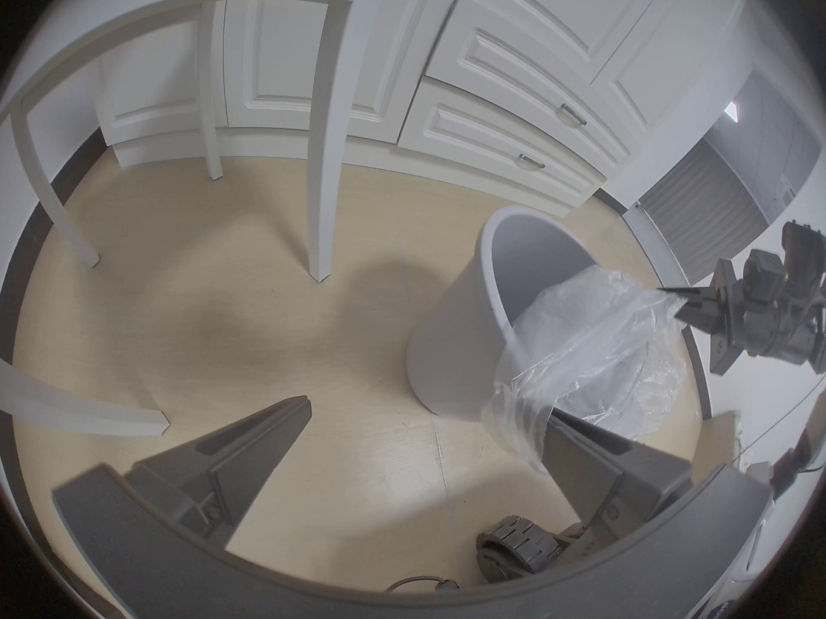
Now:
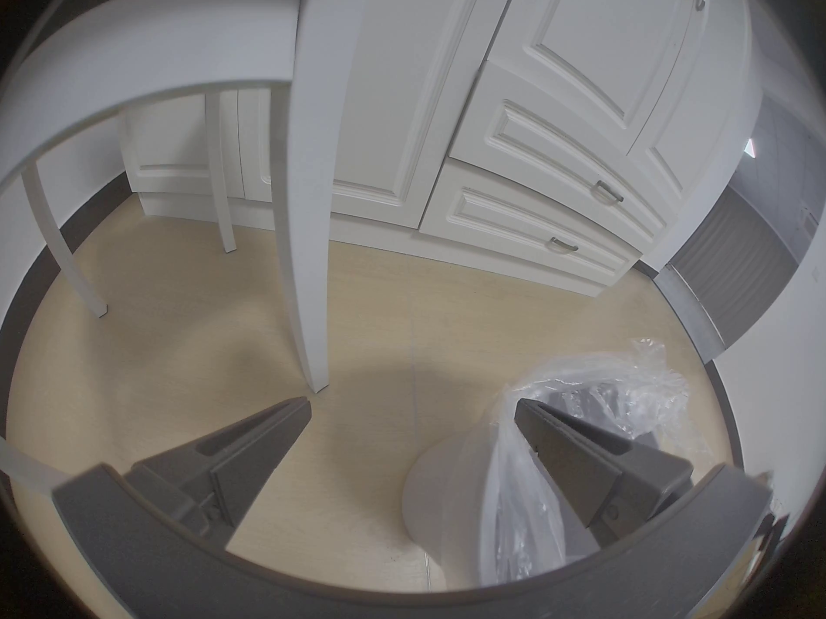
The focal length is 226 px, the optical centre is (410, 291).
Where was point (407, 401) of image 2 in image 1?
[400, 285]
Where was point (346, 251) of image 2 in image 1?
hidden
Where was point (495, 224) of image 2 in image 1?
[467, 139]
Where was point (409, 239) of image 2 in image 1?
[388, 154]
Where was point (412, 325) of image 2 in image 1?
[397, 226]
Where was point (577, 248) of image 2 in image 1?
[544, 165]
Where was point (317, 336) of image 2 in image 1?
[330, 200]
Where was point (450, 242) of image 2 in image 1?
[427, 157]
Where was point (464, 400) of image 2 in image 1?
[448, 285]
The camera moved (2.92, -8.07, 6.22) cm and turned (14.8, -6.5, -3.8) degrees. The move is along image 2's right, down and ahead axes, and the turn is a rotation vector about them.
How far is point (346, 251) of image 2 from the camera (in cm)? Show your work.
Match in image 1: hidden, so can't triangulate
Estimated depth ≈ 52.3 cm
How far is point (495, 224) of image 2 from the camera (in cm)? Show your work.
Match in image 1: (467, 139)
Lens distortion: too large to triangulate
Estimated depth ≈ 50.2 cm
